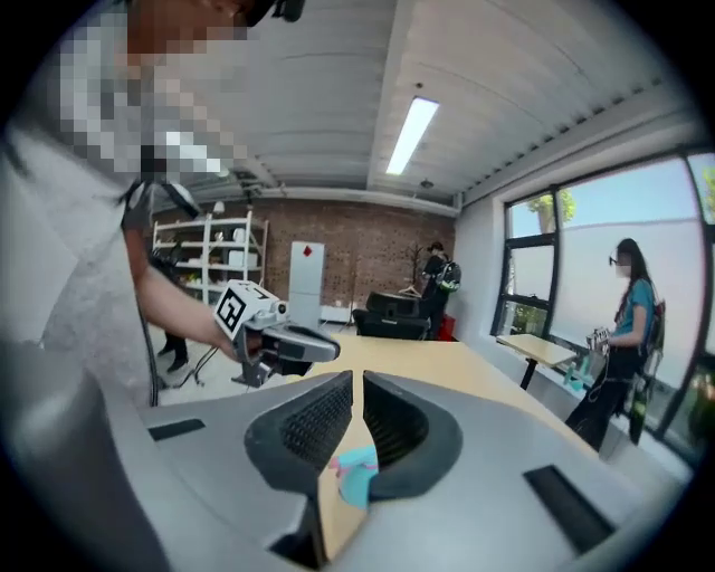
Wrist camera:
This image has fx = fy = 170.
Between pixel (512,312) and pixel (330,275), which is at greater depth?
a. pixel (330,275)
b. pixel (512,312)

a.

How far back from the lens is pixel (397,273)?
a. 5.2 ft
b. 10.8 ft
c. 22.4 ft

b.

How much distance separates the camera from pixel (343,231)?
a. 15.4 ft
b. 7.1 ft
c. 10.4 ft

c.

